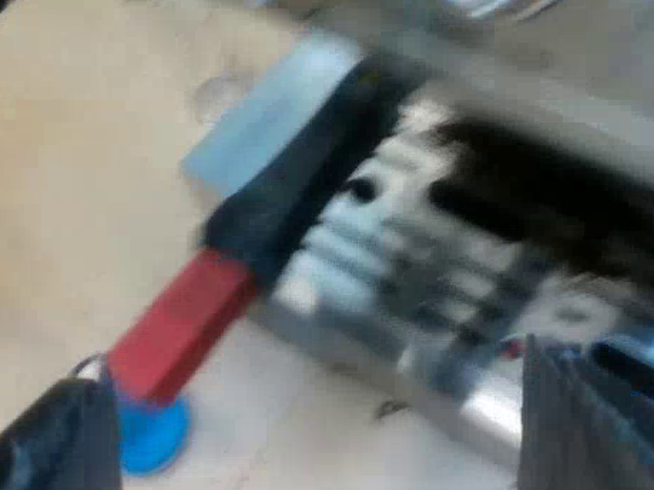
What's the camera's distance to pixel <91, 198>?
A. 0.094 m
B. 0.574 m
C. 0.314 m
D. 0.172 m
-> B
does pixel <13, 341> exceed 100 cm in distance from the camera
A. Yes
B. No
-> B
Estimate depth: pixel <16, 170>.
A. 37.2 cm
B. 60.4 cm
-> B
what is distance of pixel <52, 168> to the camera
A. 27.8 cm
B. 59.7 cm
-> B
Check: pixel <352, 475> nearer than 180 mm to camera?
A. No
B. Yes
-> A
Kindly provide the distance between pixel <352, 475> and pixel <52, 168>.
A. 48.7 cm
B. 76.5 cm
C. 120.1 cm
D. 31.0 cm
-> D
